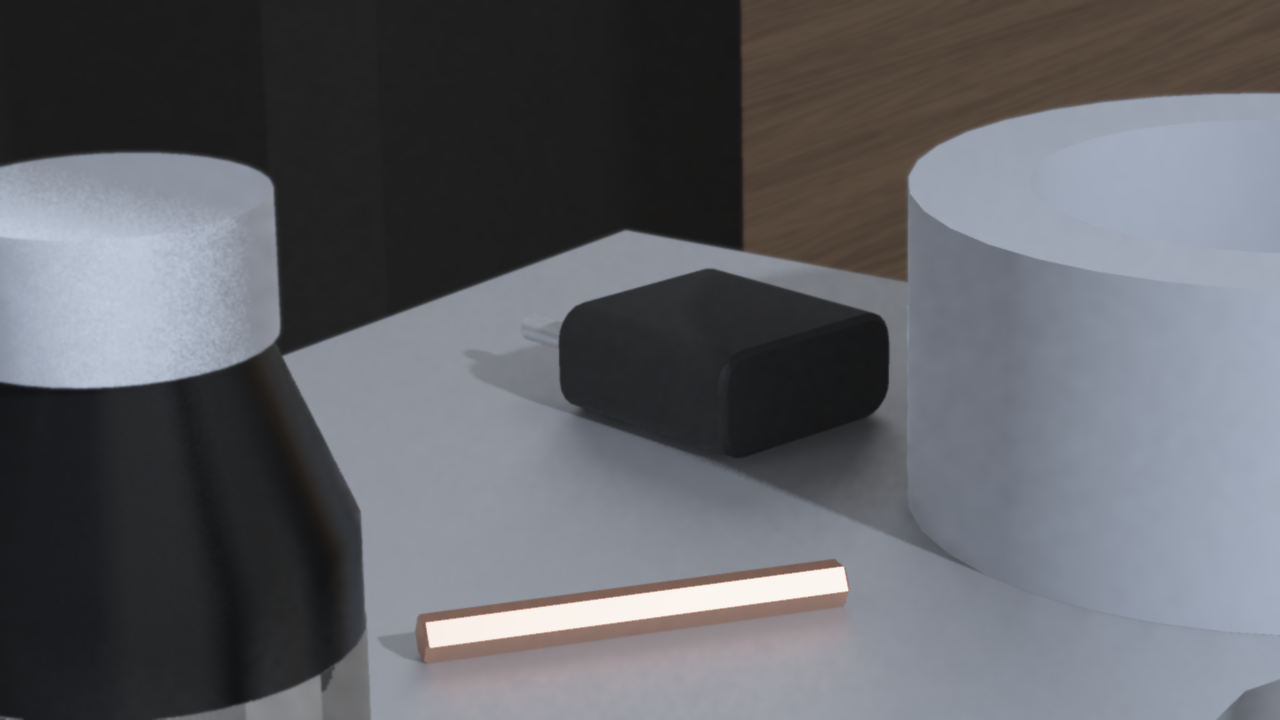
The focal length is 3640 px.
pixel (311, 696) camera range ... 32cm
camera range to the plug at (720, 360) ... 55cm
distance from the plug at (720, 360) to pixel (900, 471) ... 3cm
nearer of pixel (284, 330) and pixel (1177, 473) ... pixel (1177, 473)
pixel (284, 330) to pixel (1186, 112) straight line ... 128cm
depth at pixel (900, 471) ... 55cm
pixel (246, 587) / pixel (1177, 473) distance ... 20cm
